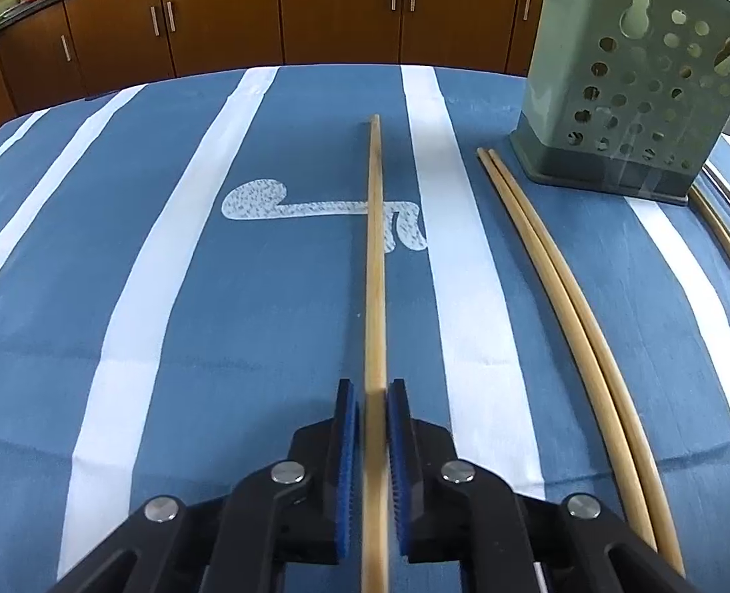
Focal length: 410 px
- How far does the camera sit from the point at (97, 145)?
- approximately 24.0 centimetres
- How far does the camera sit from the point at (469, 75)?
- approximately 30.8 centimetres
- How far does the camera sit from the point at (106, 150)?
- approximately 23.5 centimetres
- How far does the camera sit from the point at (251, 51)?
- approximately 112.0 centimetres
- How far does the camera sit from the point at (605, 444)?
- approximately 11.8 centimetres
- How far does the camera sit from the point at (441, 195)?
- approximately 20.0 centimetres
